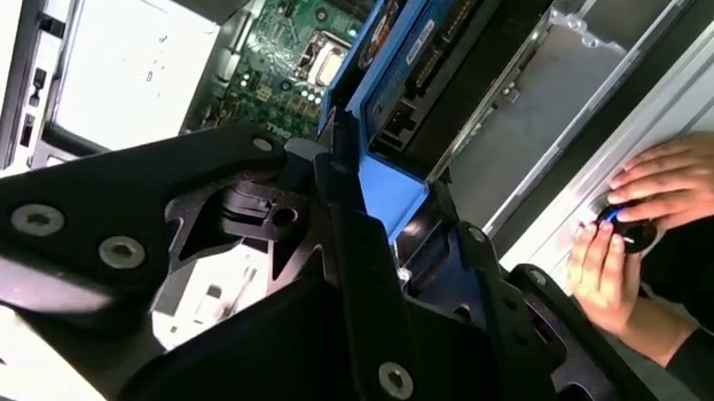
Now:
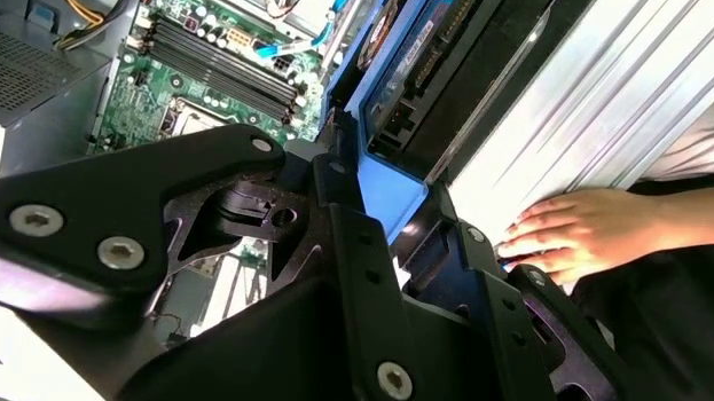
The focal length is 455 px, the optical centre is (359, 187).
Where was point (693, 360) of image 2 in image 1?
out of view
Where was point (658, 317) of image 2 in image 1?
out of view
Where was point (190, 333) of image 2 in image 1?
hidden
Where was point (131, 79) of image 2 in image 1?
[280, 10]
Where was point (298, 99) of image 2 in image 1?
hidden
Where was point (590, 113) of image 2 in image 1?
[713, 53]
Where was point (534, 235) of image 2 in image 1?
[651, 177]
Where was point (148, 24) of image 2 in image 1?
out of view
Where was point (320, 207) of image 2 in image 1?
on the gripper
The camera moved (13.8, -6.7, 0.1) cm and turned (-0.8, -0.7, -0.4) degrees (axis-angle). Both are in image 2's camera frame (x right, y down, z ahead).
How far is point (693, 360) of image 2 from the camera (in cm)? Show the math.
Match in image 1: out of view, so can't triangulate
Estimated depth: about 61.5 cm
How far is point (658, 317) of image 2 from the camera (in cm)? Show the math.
Match in image 1: out of view, so can't triangulate
Estimated depth: about 67.5 cm
